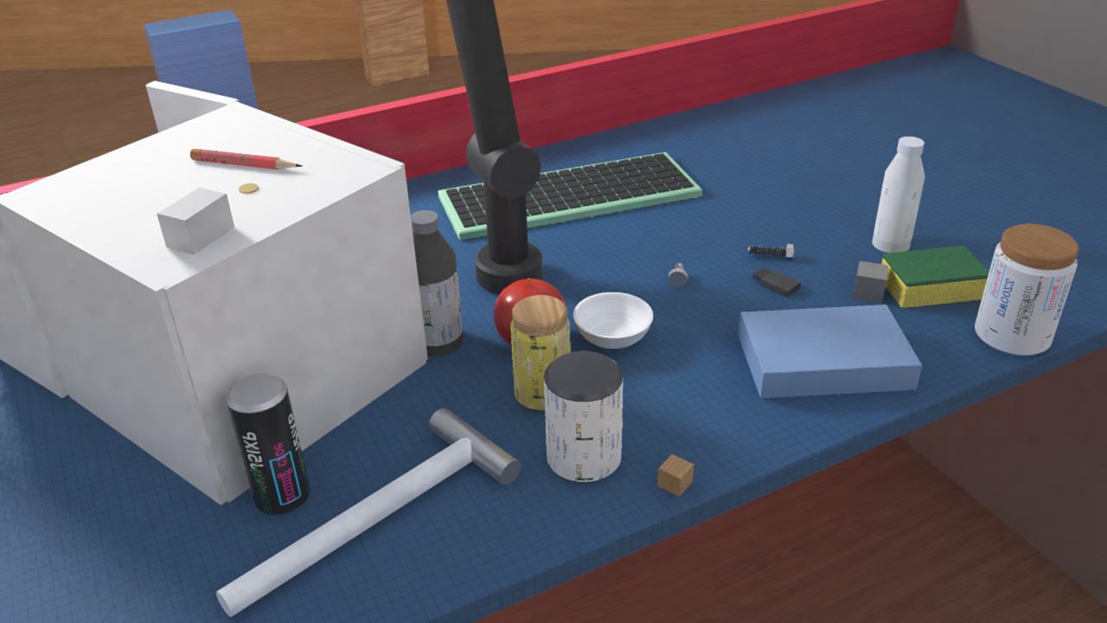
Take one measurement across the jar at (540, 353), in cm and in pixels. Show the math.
Actual size ~ 12.1 cm
Edge pixels: (540, 295), (540, 409)
Apparent size = 409 - 295 = 114 px
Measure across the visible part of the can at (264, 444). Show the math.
Actual size ~ 5.1 cm
Edge pixels: (239, 451), (297, 437)
Apparent size = sqrt((297 - 239)**2 + (451 - 437)**2) = 60 px
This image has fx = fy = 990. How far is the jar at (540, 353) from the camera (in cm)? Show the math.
Distance from the camera = focal length * actual size / apparent size = 990 * 12.1 / 114 = 105.1 cm
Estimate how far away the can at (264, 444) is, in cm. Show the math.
Distance from the camera = focal length * actual size / apparent size = 990 * 5.1 / 60 = 84.2 cm
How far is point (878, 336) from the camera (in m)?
1.08
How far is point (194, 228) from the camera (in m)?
0.84
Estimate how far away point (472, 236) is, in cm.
134.1
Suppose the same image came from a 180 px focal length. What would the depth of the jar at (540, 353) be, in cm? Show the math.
Distance from the camera = focal length * actual size / apparent size = 180 * 12.1 / 114 = 19.1 cm
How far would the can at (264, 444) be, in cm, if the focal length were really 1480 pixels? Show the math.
Distance from the camera = focal length * actual size / apparent size = 1480 * 5.1 / 60 = 125.8 cm
